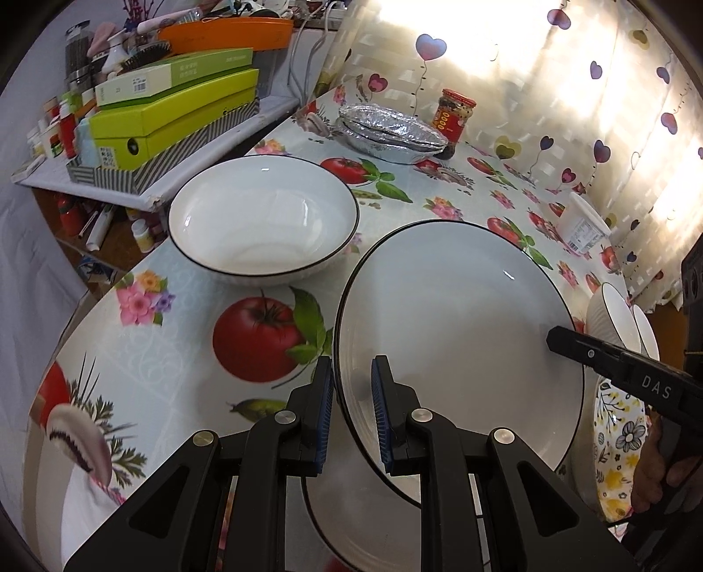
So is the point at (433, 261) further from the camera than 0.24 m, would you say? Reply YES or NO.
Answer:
NO
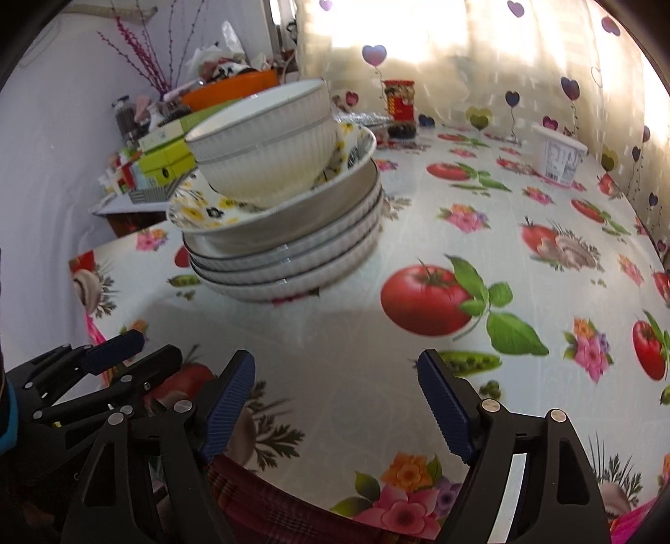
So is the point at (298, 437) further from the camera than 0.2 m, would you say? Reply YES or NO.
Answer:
NO
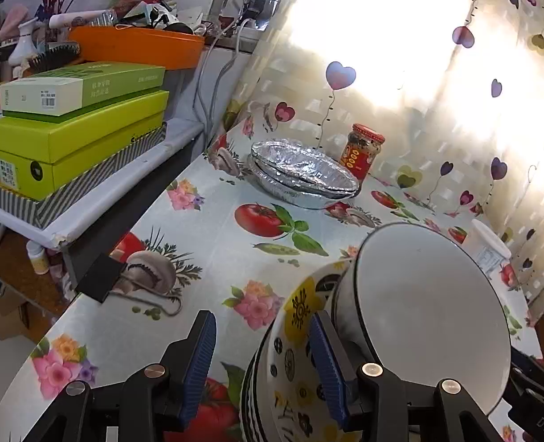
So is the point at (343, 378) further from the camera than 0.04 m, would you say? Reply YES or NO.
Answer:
YES
